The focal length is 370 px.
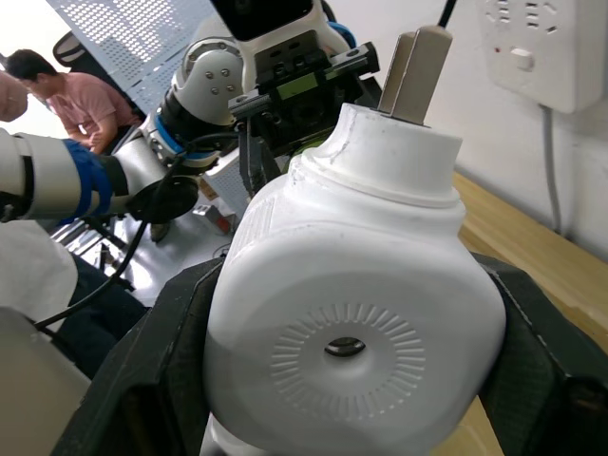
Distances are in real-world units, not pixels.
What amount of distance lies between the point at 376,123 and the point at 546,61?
0.821 ft

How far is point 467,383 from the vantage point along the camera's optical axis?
0.237ft

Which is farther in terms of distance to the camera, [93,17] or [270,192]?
[93,17]

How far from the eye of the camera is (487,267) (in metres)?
0.082

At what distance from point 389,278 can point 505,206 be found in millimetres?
429

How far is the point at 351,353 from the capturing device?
0.248 feet

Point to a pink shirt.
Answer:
(87, 95)

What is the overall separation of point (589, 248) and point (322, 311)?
0.413m

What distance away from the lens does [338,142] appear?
2.78 inches

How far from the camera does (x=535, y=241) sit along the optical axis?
38.2cm

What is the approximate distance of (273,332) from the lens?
0.068 metres

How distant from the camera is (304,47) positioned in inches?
7.00

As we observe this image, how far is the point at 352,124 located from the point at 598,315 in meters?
0.352

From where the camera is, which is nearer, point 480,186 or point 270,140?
point 270,140

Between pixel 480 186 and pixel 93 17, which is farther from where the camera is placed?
pixel 93 17

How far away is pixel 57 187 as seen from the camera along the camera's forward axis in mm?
287

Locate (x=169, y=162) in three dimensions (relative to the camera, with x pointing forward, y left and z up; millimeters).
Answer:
(327, 119, 55)

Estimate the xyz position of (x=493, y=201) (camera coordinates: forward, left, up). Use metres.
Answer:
(0.443, -0.227, 0.027)
